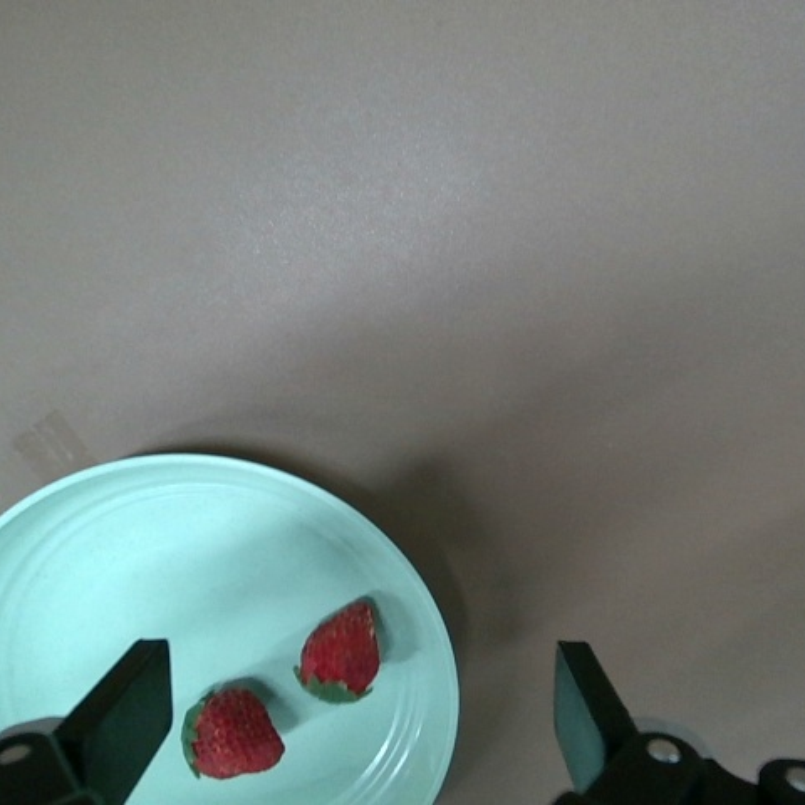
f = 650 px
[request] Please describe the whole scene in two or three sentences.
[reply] A pale mint-green plate holding two red strawberries with green leaves rests on a plain greyish-brown surface. The two dark jaws of a gripper enter from the bottom of the view, one over the plate and the other to its right. Soft shadows fall on the surface beside the plate, and most of the upper area is empty.
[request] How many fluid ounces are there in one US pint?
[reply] One US pint contains 16 US fluid ounces.
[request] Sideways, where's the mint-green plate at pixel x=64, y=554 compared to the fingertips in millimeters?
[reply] 120 mm left
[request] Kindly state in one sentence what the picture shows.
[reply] The picture shows two strawberries on a light green plate, with the black jaws of a gripper visible at the bottom.
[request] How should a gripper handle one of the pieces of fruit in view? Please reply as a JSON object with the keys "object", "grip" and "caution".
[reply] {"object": "strawberry", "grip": "Close the jaws slowly around the sides of the fruit with light force.", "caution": "The flesh bruises easily, so avoid squeezing or dropping it."}
